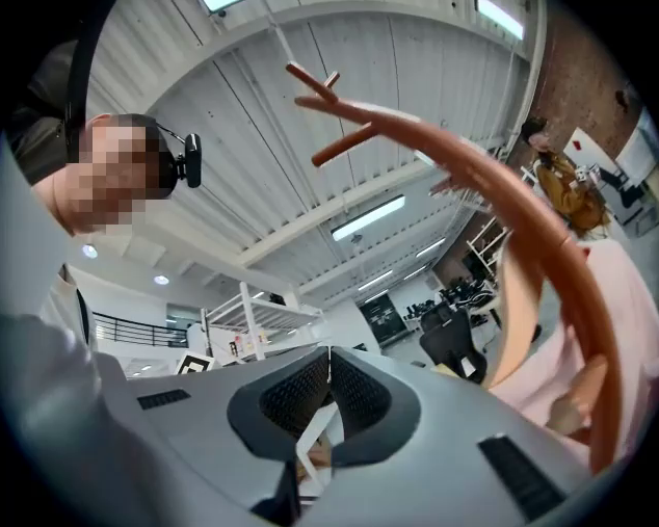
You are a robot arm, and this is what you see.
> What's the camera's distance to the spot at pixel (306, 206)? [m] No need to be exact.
Around 2.0m
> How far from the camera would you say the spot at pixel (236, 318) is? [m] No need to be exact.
Around 1.5m
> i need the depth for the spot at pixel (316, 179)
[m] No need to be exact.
Around 1.8m
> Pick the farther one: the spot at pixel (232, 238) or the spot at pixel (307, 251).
The spot at pixel (307, 251)
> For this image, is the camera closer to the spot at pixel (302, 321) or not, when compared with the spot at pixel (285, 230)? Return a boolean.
False
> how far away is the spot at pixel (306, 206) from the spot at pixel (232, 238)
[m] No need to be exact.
Around 1.1m
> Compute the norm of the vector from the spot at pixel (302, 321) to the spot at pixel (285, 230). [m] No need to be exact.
Around 1.5m
